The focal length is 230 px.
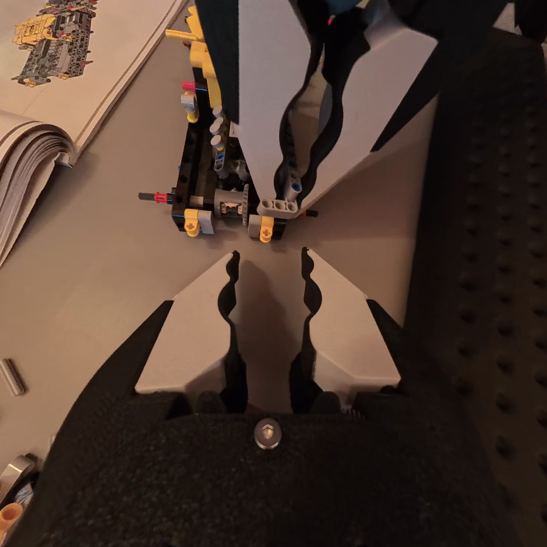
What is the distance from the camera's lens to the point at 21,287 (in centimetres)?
14.7

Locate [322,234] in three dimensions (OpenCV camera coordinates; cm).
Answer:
(3.8, -3.0, 17.7)

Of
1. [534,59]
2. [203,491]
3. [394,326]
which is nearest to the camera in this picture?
[203,491]

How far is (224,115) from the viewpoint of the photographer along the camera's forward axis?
15.3 centimetres

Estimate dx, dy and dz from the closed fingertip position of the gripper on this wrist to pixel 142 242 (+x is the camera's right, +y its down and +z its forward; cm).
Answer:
(-9.3, -0.8, 1.1)

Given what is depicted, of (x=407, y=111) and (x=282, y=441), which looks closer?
(x=282, y=441)

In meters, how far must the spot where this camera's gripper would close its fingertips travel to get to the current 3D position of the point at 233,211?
0.039

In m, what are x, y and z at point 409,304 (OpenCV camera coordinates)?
(0.093, 0.021, 0.157)

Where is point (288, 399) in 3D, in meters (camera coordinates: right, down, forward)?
(0.009, 0.076, 0.139)

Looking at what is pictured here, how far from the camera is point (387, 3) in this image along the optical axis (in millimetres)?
77

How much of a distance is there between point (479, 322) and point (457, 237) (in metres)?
0.059

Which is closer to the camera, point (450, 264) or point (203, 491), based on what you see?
point (203, 491)

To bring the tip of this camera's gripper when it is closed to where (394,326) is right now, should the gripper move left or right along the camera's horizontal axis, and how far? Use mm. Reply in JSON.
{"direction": "right", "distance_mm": 43}

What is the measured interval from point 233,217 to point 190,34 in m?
0.112

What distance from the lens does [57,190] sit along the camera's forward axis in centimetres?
17.1

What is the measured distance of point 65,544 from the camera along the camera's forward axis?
3.6cm

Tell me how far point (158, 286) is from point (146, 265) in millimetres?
18

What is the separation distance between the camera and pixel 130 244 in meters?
0.162

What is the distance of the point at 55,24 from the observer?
0.228 m

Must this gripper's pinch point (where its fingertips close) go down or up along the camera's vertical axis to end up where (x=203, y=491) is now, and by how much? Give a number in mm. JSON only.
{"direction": "down", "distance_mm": 54}

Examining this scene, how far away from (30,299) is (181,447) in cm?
16.7

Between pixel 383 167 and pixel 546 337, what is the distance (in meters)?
0.163

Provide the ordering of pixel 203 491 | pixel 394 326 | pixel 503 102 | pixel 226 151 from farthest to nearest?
pixel 503 102
pixel 226 151
pixel 394 326
pixel 203 491

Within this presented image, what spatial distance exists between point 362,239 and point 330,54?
0.374 ft

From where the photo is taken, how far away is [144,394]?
0.199ft

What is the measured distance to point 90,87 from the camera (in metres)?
0.201
